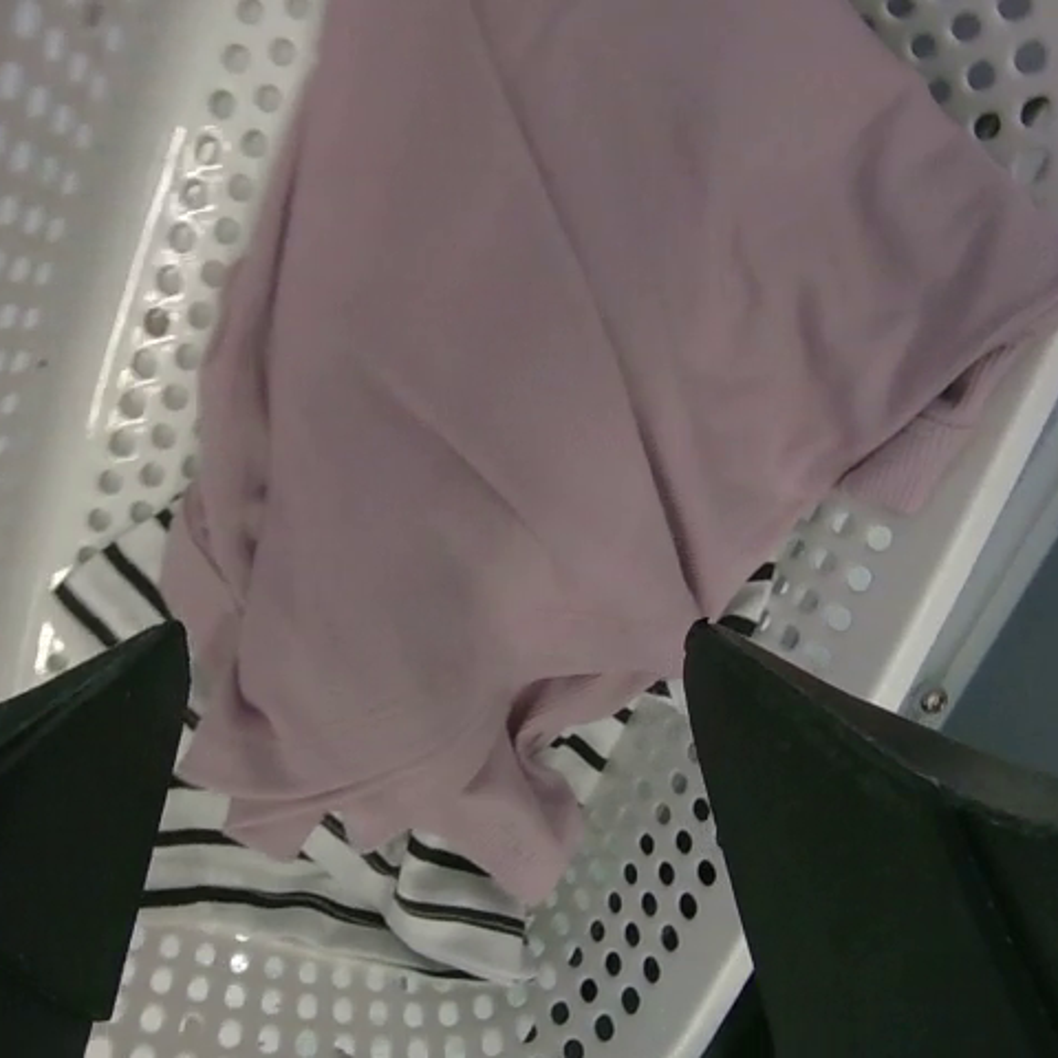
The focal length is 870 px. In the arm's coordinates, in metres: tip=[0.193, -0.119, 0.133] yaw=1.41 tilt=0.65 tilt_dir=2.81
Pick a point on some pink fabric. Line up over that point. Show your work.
Pink fabric: pixel (613, 276)
Going straight down, the gripper lands at: (403, 551)
Gap right in the picture: about 0.050 m
Gap up in the picture: about 0.066 m
Picture right, in the arm's axes = (cos(yaw), sin(yaw)) = (cos(1.41), sin(1.41)) = (0.160, 0.987)
Picture up, in the arm's axes = (-sin(yaw), cos(yaw)) = (-0.987, 0.160)
Move = gap right * picture right + gap up * picture up = 0.050 * (0.160, 0.987) + 0.066 * (-0.987, 0.160) = (-0.057, 0.060) m
Target = tip + move = (0.193, -0.119) + (-0.057, 0.060) = (0.136, -0.059) m
Length of the move = sqrt((-0.057)^2 + 0.060^2) = 0.083 m
Lined up to begin with (within 0.02 m)? 0.083 >= 0.02, so no
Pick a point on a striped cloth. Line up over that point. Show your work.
Striped cloth: pixel (408, 904)
Going straight down, the gripper lands at: (403, 551)
Gap right in the picture: about 0.003 m
Gap up in the picture: about -0.122 m
Picture right, in the arm's axes = (cos(yaw), sin(yaw)) = (cos(1.41), sin(1.41)) = (0.160, 0.987)
Picture up, in the arm's axes = (-sin(yaw), cos(yaw)) = (-0.987, 0.160)
Move = gap right * picture right + gap up * picture up = 0.003 * (0.160, 0.987) + (-0.122) * (-0.987, 0.160) = (0.121, -0.017) m
Target = tip + move = (0.193, -0.119) + (0.121, -0.017) = (0.314, -0.136) m
Length of the move = sqrt(0.121^2 + (-0.017)^2) = 0.122 m
Lined up to begin with (within 0.02 m)? 0.122 >= 0.02, so no
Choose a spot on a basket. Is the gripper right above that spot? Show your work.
Basket: pixel (65, 186)
Going straight down, the gripper lands at: (403, 551)
Gap right in the picture: about -0.076 m
Gap up in the picture: about 0.086 m
Picture right, in the arm's axes = (cos(yaw), sin(yaw)) = (cos(1.41), sin(1.41)) = (0.160, 0.987)
Picture up, in the arm's axes = (-sin(yaw), cos(yaw)) = (-0.987, 0.160)
Move = gap right * picture right + gap up * picture up = -0.076 * (0.160, 0.987) + 0.086 * (-0.987, 0.160) = (-0.097, -0.061) m
Target = tip + move = (0.193, -0.119) + (-0.097, -0.061) = (0.096, -0.180) m
Length of the move = sqrt((-0.097)^2 + (-0.061)^2) = 0.115 m
Lined up (within 0.02 m)? 0.115 >= 0.02, so no
